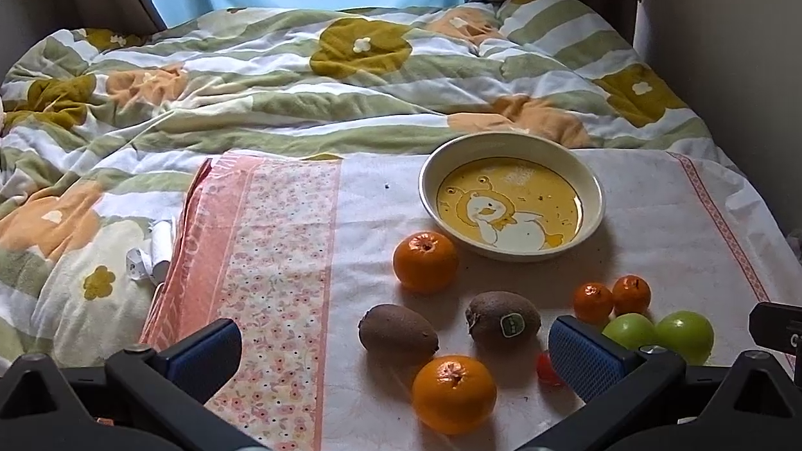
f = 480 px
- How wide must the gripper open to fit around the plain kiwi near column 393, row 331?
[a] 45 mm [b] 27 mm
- a
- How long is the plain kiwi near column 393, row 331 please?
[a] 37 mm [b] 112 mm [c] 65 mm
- c
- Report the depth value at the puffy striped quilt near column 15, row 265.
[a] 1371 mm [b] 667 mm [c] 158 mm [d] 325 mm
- b
